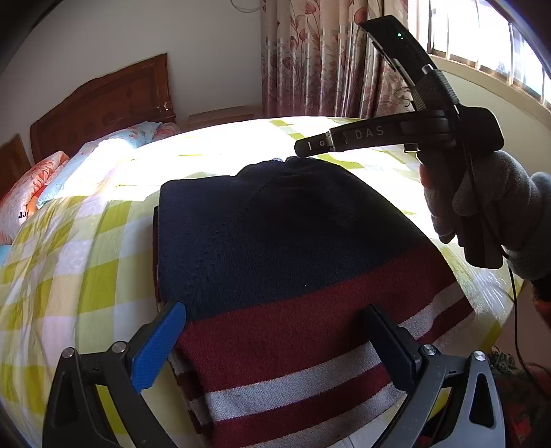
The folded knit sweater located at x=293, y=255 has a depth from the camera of 14cm.
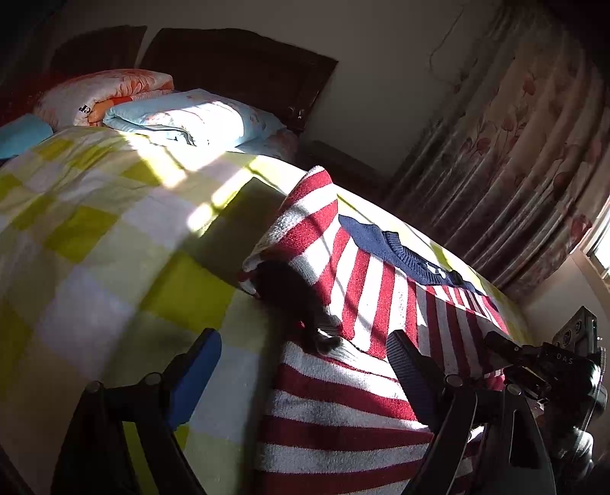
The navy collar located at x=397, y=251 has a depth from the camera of 29cm.
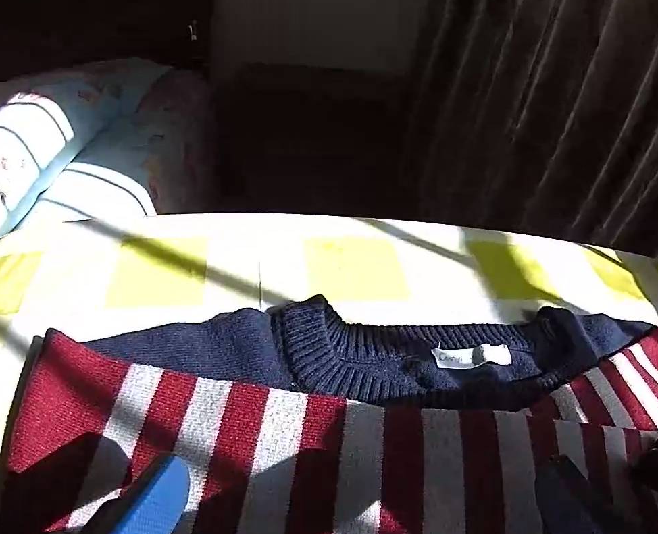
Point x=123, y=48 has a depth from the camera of 118cm.
